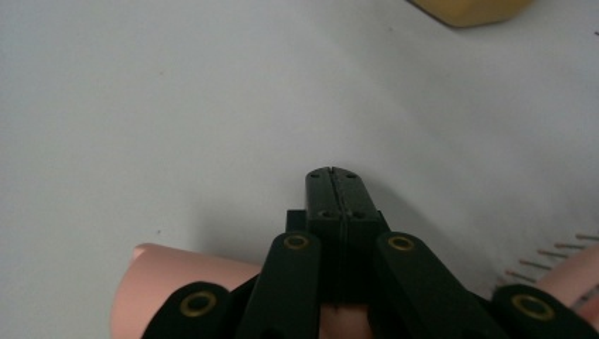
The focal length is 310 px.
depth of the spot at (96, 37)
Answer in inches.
approx. 6.1 inches
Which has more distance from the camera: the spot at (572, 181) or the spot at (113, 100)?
the spot at (113, 100)
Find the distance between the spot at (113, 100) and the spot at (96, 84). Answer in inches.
approx. 0.6 inches
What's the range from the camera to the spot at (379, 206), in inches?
approx. 4.3 inches
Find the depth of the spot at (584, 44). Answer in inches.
approx. 4.3 inches
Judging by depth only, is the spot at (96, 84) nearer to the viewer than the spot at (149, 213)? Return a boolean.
false
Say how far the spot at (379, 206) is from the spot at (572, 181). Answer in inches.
approx. 2.5 inches
